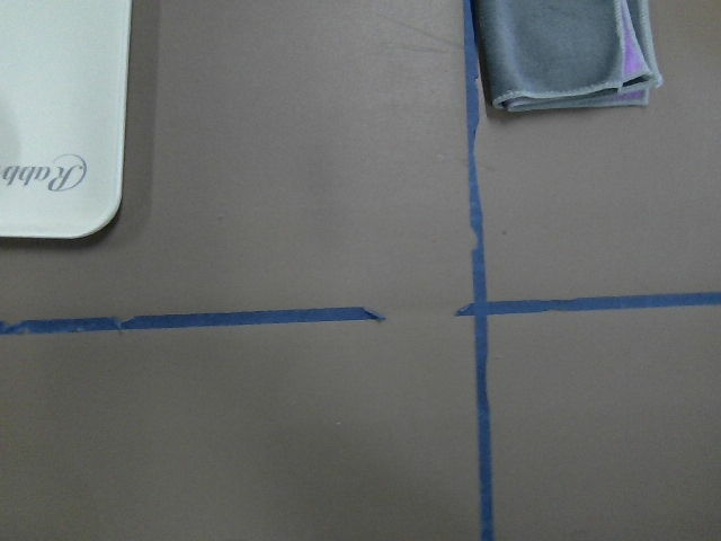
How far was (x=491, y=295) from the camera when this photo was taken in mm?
398

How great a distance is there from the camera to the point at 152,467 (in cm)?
37.7

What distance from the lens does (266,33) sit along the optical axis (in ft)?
1.311

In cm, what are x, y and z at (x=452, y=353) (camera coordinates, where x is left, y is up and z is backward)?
(-6.8, -6.4, -39.4)

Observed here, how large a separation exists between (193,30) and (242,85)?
0.056 meters

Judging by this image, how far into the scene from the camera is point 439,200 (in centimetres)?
40.0

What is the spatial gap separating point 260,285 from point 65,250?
14.4 centimetres

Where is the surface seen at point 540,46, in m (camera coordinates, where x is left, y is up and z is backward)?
(-0.137, 0.171, -0.400)

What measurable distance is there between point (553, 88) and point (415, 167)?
12.1 centimetres

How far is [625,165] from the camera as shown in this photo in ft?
1.348

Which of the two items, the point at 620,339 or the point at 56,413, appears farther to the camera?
the point at 620,339

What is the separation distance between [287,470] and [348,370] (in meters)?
0.085

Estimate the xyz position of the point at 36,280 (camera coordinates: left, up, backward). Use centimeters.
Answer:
(23.7, -0.8, -38.0)

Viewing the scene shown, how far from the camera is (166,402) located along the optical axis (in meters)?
0.380

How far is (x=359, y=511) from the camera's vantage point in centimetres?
38.3

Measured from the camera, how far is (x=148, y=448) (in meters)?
0.377

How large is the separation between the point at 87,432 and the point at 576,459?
14.26 inches

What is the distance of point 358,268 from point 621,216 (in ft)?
0.689

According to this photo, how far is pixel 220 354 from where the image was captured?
38.4cm
